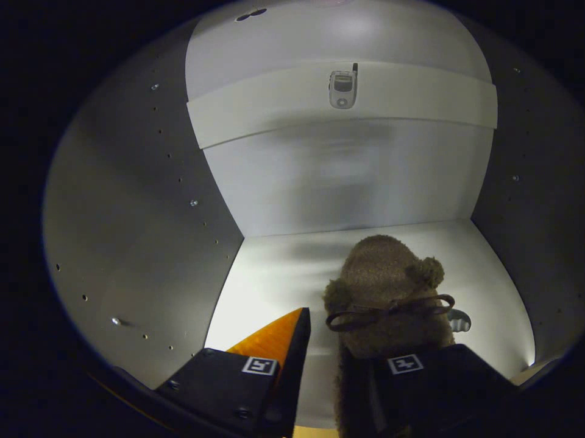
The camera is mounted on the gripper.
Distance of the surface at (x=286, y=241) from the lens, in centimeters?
27.5
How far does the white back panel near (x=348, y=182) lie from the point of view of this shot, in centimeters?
21.1
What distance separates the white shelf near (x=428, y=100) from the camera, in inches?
5.0
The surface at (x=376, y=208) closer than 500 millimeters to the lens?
yes
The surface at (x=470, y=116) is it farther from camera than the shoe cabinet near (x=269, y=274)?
no
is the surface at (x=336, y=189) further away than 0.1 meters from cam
yes
